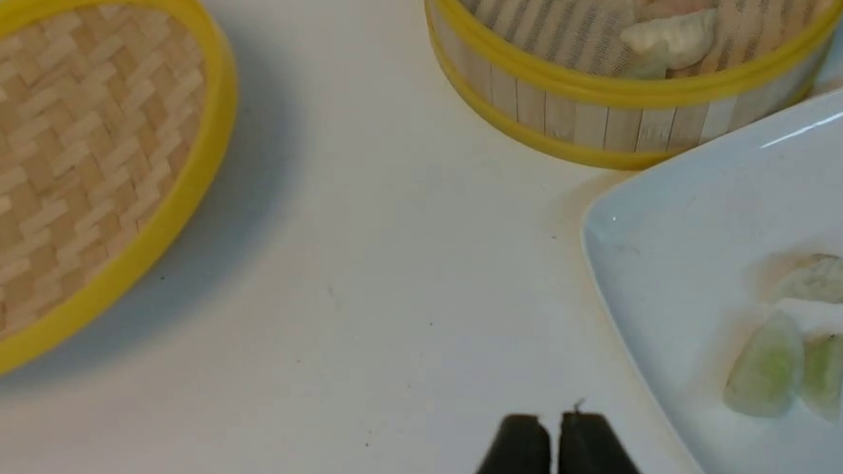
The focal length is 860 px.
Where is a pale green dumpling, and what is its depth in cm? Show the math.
Position in the image: (765, 374)
Edges: (740, 354), (800, 378)
Size in pixels = sqrt((800 - 740)^2 + (378 - 354)^2) = 65 px
Physical size: about 3.2 cm
Depth = focal length * physical size / size in pixels = 860 * 3.2 / 65 = 42.3 cm
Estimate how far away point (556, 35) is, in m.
0.510
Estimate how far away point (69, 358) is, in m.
0.443
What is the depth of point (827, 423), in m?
0.435
